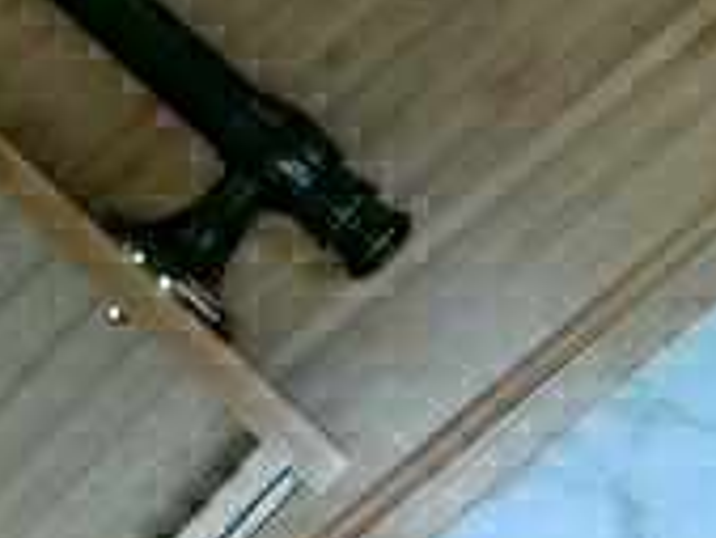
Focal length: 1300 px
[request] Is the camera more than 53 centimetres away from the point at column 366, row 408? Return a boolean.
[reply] False
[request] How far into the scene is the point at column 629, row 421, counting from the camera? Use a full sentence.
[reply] From the lens, the point at column 629, row 421 is about 43.2 centimetres away.
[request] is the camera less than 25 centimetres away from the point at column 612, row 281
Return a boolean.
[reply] False
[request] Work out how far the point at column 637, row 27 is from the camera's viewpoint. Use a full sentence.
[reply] The distance between the lens and the point at column 637, row 27 is 43.5 centimetres.
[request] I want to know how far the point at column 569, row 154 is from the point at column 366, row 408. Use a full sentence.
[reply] Going straight from the point at column 569, row 154 to the point at column 366, row 408 covers 10.5 centimetres.
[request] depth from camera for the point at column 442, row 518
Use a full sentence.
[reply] The distance from the camera to the point at column 442, row 518 is 42.2 centimetres.
